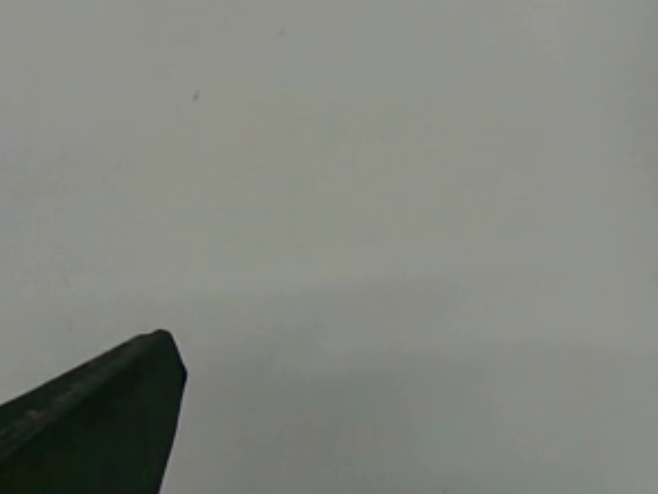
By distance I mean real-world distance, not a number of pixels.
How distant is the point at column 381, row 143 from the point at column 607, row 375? They're about 11.7 centimeters apart.
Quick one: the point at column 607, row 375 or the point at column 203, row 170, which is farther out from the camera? Farther: the point at column 203, row 170
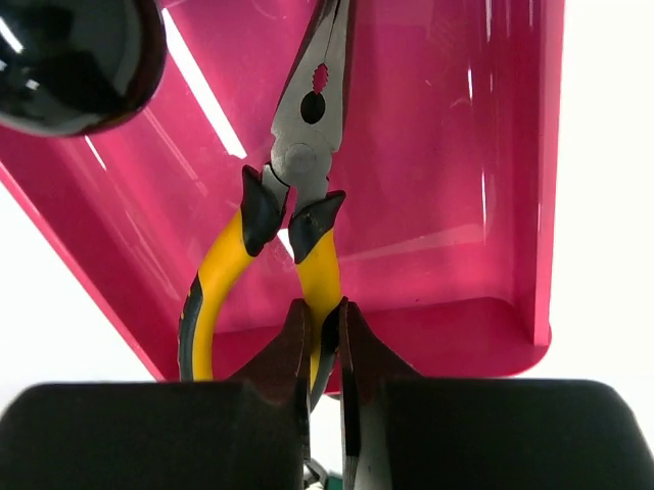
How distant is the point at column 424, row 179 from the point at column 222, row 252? They're about 9.2 centimeters apart.
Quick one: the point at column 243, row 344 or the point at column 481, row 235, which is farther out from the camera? Farther: the point at column 243, row 344
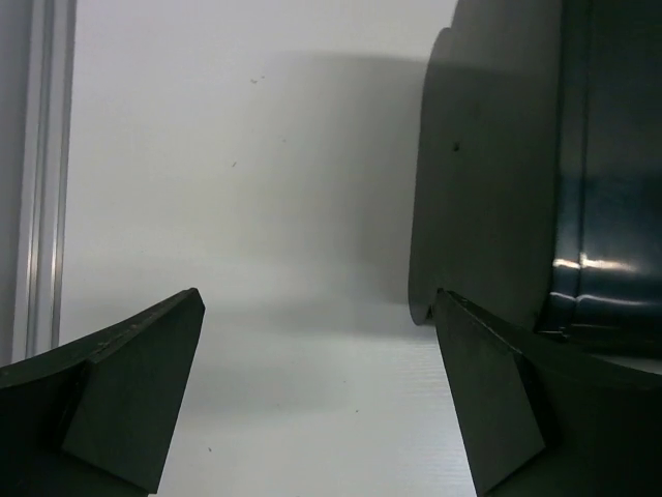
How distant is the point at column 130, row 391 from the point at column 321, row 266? They're about 20.3 centimeters apart.
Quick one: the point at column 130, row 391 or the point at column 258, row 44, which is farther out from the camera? Farther: the point at column 258, row 44
